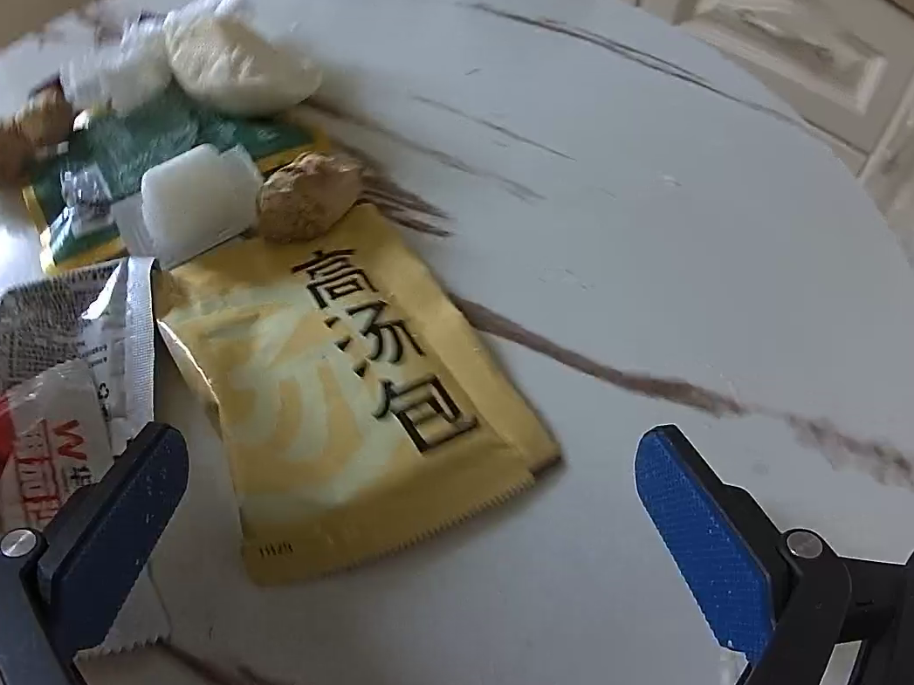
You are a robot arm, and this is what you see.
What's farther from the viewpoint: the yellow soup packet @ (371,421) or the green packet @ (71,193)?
the green packet
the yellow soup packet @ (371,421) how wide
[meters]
About 0.074 meters across.
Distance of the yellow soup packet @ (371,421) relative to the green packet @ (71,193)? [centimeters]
It comes to 14.1 centimeters.
